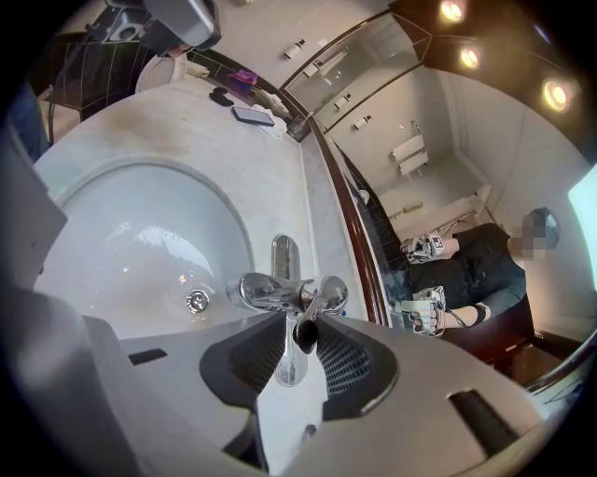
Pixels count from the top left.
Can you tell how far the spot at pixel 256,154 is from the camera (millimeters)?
359mm

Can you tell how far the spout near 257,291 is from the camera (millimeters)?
116mm

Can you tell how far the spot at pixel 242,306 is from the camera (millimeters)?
106mm

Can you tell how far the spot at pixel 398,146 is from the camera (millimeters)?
1062mm

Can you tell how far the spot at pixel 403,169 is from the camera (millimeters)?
1251mm

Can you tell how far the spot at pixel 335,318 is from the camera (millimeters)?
92mm

